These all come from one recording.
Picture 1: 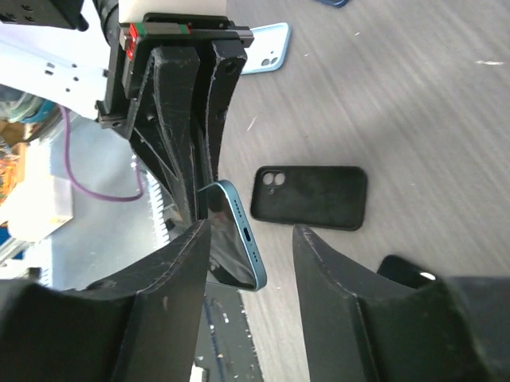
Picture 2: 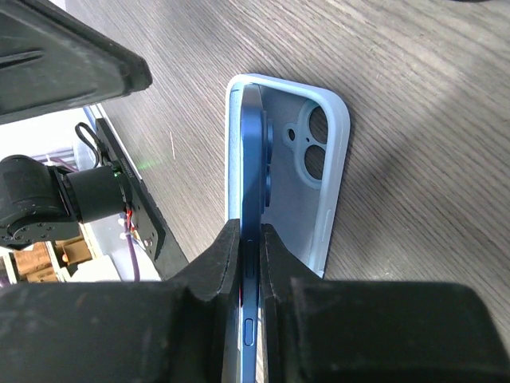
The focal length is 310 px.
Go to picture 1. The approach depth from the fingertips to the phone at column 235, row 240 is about 0.016 meters.
